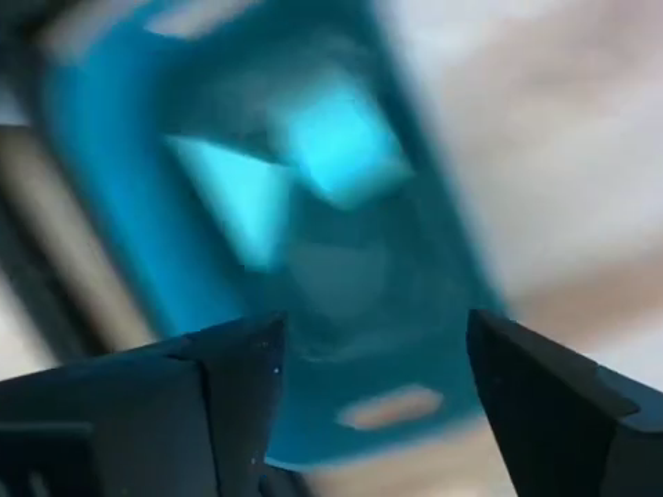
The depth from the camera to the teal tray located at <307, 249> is 196 millimeters.
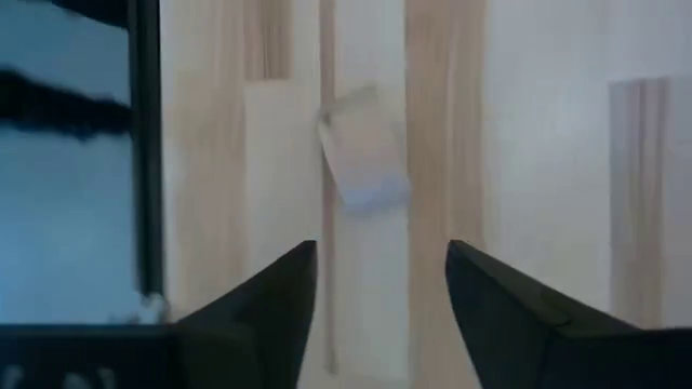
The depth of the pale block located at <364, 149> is 182 millimeters.
